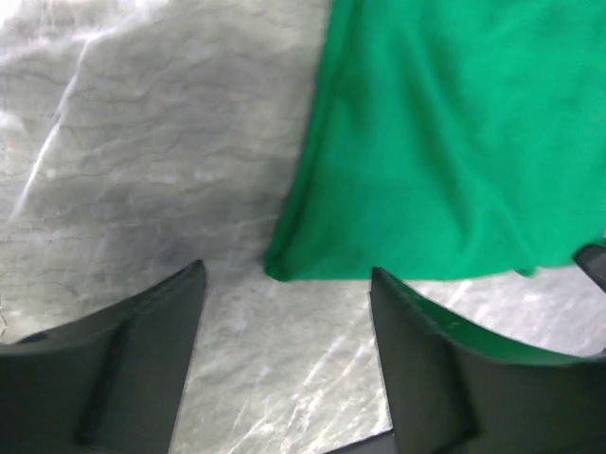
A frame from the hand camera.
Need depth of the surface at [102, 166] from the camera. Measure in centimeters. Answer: 11.9
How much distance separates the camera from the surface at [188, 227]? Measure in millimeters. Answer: 143
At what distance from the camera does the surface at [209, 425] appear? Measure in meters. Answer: 0.203
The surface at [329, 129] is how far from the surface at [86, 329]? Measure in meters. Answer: 0.108
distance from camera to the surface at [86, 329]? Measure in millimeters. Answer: 81
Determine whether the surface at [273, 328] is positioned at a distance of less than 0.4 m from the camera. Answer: yes
